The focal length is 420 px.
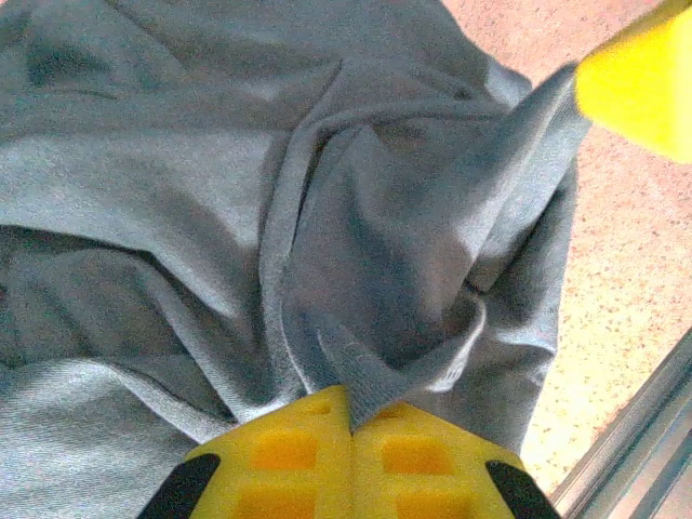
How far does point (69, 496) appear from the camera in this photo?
0.131 metres

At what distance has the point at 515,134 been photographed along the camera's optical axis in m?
0.129

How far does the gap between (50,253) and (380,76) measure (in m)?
0.155

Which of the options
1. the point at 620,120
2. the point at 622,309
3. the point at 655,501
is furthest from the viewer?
the point at 622,309

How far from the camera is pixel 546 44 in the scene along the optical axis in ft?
1.068

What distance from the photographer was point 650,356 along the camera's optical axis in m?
0.253

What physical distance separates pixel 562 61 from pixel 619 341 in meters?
0.216

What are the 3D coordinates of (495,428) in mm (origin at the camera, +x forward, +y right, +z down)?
(149, 53, 60)

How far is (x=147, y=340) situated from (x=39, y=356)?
34 mm

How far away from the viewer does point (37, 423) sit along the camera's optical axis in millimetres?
124

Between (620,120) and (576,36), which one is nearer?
(620,120)

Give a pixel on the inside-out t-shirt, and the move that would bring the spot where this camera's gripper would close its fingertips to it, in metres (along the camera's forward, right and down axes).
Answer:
(216, 195), offset (0.066, -0.050, -0.058)

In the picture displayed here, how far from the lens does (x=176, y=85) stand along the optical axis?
17.5 centimetres

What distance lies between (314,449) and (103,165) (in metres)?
0.119

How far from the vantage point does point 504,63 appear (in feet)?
1.004

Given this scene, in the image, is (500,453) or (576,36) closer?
(500,453)

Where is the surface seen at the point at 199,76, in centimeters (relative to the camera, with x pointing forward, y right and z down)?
(18.8, -6.6, -8.2)

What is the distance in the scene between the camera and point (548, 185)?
0.459 ft
